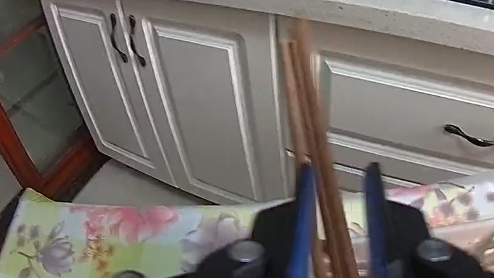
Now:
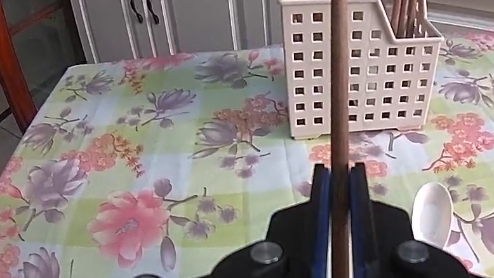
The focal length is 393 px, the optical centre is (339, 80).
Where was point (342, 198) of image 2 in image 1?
moved
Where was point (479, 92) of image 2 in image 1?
out of view
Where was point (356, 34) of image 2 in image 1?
out of view
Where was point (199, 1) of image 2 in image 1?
[193, 49]
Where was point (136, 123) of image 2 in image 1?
out of view
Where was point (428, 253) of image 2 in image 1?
on the gripper
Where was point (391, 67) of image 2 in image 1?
out of view
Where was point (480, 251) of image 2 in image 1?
out of view
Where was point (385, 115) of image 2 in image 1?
out of view
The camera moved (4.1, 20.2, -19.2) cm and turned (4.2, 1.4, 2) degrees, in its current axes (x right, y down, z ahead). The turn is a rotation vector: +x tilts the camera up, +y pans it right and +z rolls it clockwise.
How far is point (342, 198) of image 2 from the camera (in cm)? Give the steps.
Same point in image 1: it moved, so can't triangulate
Depth by eye ≈ 12.1 cm
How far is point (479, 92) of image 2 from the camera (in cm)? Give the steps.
Same point in image 1: out of view, so can't triangulate
Depth by eye ≈ 47.1 cm
